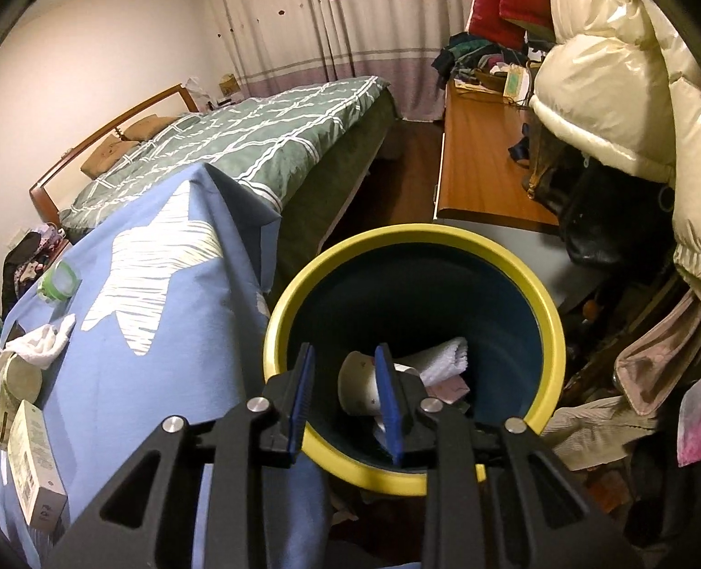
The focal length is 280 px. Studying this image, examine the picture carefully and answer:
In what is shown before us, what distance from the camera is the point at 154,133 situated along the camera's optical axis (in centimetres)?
165.7

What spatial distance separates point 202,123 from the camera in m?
1.668

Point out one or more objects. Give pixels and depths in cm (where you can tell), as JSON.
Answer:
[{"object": "white cloth", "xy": [442, 356], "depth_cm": 30.5}, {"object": "wooden desk", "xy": [483, 134], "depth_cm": 71.0}, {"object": "carton box", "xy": [32, 454]}, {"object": "yellow-rimmed bin", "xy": [415, 240], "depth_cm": 26.5}, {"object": "white cup", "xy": [360, 388], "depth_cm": 29.8}]

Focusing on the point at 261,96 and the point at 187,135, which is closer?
the point at 187,135

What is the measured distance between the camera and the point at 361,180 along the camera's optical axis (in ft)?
4.202

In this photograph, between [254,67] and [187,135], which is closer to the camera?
[187,135]

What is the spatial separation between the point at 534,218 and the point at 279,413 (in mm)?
529

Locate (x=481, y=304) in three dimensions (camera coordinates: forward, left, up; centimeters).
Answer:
(26.4, -13.4, -2.0)

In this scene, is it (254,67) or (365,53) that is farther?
(254,67)

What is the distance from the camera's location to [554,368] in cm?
14.9

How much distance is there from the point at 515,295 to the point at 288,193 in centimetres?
65.8

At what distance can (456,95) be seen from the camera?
42.61 inches

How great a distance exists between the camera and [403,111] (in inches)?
90.41

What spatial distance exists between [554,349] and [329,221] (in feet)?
3.084

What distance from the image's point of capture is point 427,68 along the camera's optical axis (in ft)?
6.226

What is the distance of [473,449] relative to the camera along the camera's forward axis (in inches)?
2.46

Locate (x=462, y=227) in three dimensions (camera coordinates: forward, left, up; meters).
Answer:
(0.485, -0.208, 0.106)

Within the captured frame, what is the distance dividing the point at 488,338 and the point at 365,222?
125.9 centimetres
